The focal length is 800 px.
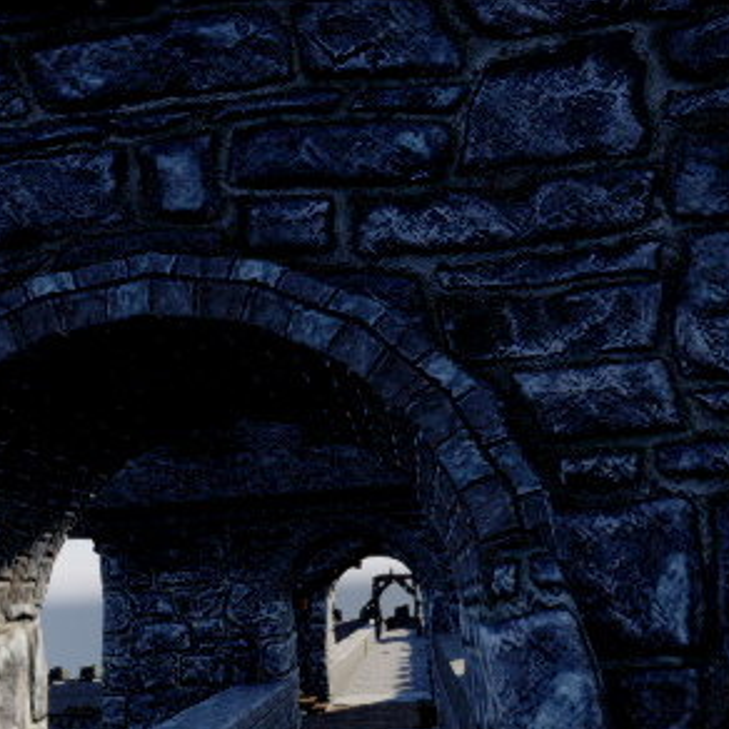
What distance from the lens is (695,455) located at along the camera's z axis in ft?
10.8

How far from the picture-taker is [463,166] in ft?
12.2

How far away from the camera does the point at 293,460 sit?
14.9 metres

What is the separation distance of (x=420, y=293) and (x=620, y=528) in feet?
4.23

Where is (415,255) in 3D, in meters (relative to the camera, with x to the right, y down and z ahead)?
(0.22, -0.47, 3.60)

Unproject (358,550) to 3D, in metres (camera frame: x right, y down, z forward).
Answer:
(-0.15, 3.89, 16.35)

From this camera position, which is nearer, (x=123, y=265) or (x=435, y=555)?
(x=123, y=265)

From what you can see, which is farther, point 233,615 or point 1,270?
point 233,615

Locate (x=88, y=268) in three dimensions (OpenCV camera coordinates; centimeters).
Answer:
(-124, -42, 357)

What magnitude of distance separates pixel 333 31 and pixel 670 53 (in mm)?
1547

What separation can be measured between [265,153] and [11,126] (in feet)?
4.18

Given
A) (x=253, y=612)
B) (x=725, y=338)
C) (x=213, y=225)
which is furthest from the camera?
(x=253, y=612)

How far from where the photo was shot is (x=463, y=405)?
3.30 meters

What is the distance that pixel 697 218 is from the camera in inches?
141

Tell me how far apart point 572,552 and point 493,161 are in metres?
1.76

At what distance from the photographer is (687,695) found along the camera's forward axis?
119 inches

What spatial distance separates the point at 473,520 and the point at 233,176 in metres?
1.91

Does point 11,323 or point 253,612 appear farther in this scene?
point 253,612

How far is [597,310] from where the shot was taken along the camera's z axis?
348 cm

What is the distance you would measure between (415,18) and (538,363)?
1.77m

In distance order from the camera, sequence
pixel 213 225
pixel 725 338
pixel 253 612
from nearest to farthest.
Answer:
pixel 725 338
pixel 213 225
pixel 253 612

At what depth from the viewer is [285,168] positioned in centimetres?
376

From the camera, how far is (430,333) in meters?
3.50
